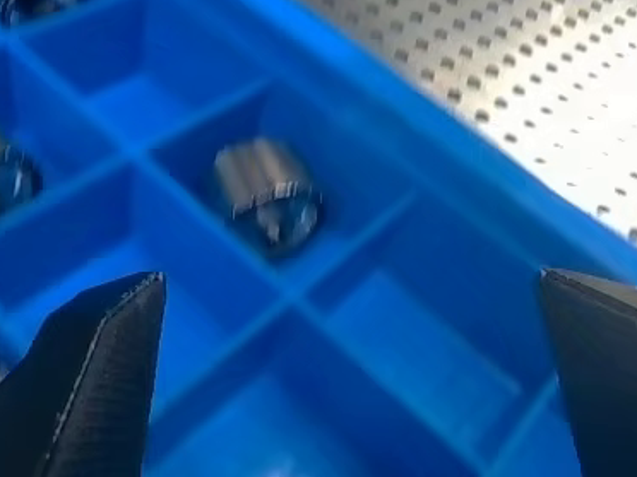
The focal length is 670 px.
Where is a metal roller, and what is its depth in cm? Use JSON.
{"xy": [269, 192], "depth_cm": 17.7}
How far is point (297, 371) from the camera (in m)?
0.164
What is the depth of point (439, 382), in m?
0.177
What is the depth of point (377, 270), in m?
0.192
